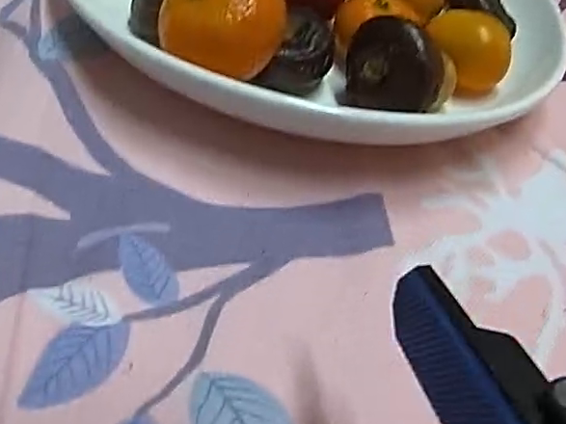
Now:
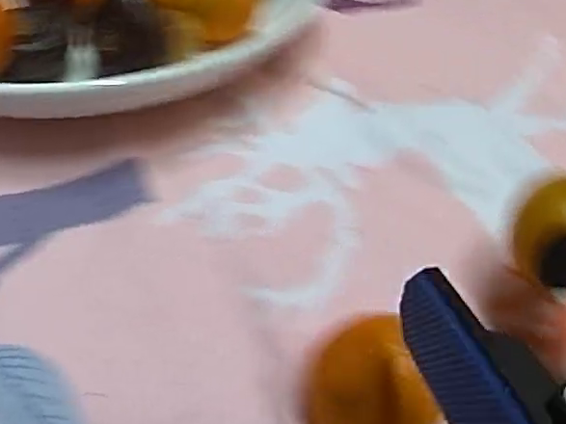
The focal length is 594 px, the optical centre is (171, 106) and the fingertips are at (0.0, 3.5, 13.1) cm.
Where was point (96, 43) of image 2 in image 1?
[350, 65]
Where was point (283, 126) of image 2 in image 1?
[511, 190]
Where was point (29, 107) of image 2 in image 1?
[279, 118]
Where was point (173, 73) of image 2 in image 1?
[451, 122]
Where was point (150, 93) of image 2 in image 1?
[419, 136]
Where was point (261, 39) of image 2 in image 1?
[514, 98]
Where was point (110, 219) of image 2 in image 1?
[350, 255]
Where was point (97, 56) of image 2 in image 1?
[347, 78]
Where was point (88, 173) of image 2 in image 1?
[329, 201]
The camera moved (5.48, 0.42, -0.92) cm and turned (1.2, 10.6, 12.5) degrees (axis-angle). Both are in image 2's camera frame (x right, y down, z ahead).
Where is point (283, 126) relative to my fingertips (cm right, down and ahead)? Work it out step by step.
In image 1: (511, 190)
Lens distortion: too large to triangulate
Depth ≈ 23.8 cm
Right of the camera = (x − centre x) × depth ÷ focal length = (283 − 171) × 23.8 ÷ 594 = 4.5 cm
Down from the camera = (y − centre y) × depth ÷ focal length = (126 − 106) × 23.8 ÷ 594 = 0.8 cm
Offset = (right, down, depth) − fingertips = (4.5, 0.8, 23.8) − (0.0, 3.5, 13.1) = (4.5, -2.7, 10.7) cm
Between the fingers? no
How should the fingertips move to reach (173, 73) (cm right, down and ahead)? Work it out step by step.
In image 1: (451, 122)
Lens distortion: too large to triangulate
Depth ≈ 20.4 cm
Right of the camera = (x − centre x) × depth ÷ focal length = (173 − 171) × 20.4 ÷ 594 = 0.1 cm
Down from the camera = (y − centre y) × depth ÷ focal length = (73 − 106) × 20.4 ÷ 594 = -1.1 cm
Offset = (right, down, depth) − fingertips = (0.1, -1.1, 20.4) − (0.0, 3.5, 13.1) = (0.1, -4.6, 7.3) cm
Between the fingers? no
